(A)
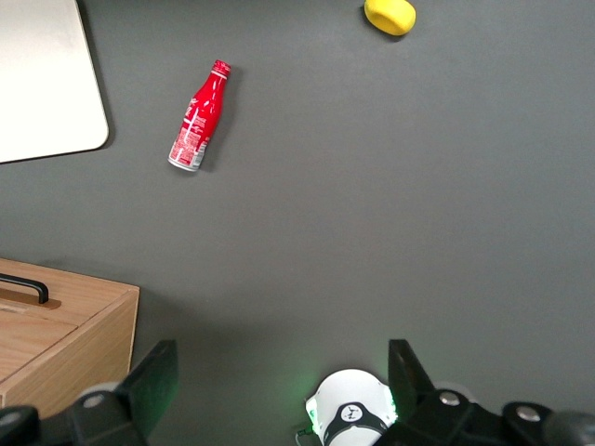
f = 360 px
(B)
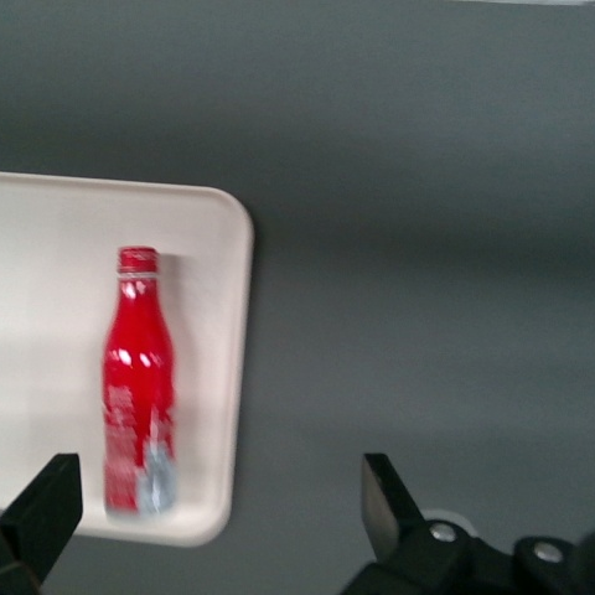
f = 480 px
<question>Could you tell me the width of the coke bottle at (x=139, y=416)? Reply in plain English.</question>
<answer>Around 4.8 cm, I'd say.</answer>
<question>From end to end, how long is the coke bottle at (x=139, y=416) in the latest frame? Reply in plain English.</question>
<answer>19.0 cm, roughly.</answer>
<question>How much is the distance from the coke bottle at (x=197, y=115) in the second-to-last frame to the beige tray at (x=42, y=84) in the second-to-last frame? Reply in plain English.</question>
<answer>Roughly 29.5 cm.</answer>
